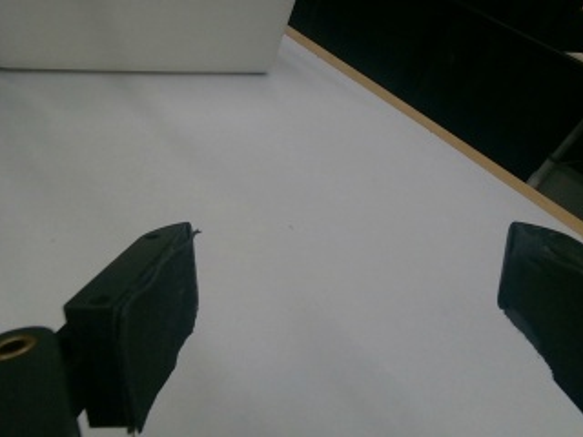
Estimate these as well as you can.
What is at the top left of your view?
It's a plain, pale object with a flat face, perhaps a box or a panel.
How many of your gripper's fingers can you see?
Two fingers.
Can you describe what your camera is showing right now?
I'm looking at a mostly bare, pale surface with a tan edge running diagonally on the right. Two dark gripper fingers reach in from the lower left and the right, with nothing visible between them. A plain pale panel or box stands at the top left, and the area past the edge is very dark.
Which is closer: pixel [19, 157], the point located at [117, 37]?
pixel [19, 157]
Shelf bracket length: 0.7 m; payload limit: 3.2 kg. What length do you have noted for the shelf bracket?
The shelf bracket is noted as 0.7 m long.
